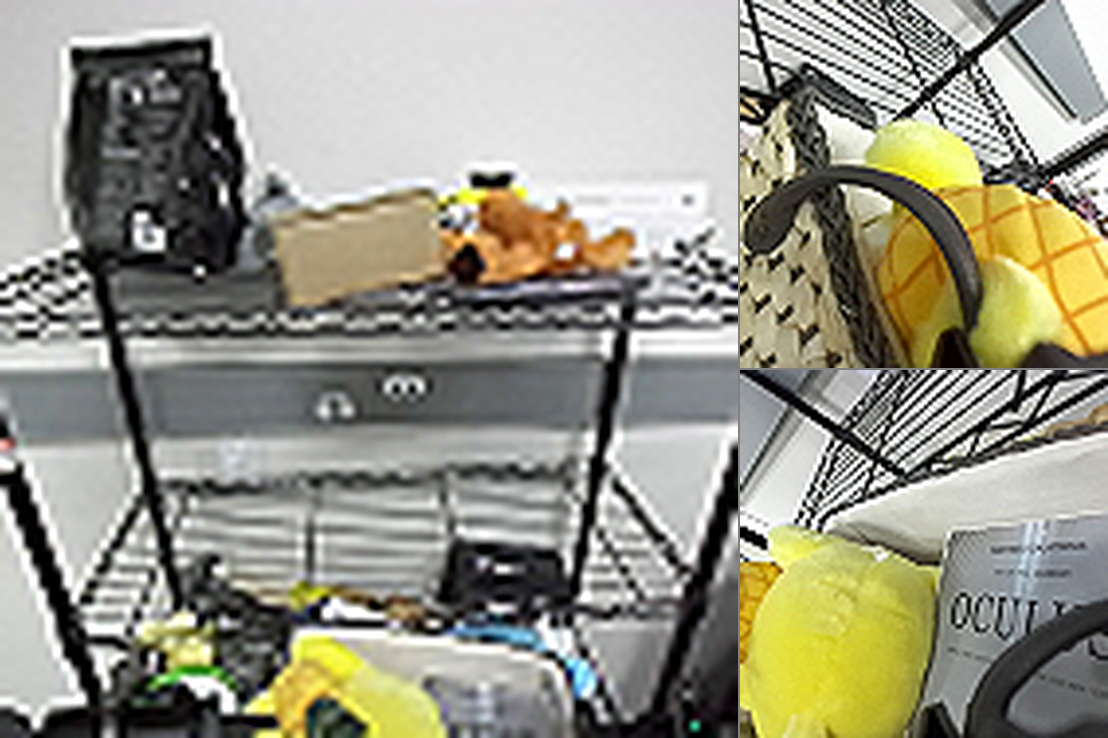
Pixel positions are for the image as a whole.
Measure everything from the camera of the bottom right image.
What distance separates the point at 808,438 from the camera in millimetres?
852

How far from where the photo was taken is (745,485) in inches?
43.82

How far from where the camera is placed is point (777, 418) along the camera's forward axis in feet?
2.654

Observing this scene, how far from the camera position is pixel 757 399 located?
76.6 cm

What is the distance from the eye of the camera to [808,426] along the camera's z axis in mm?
817
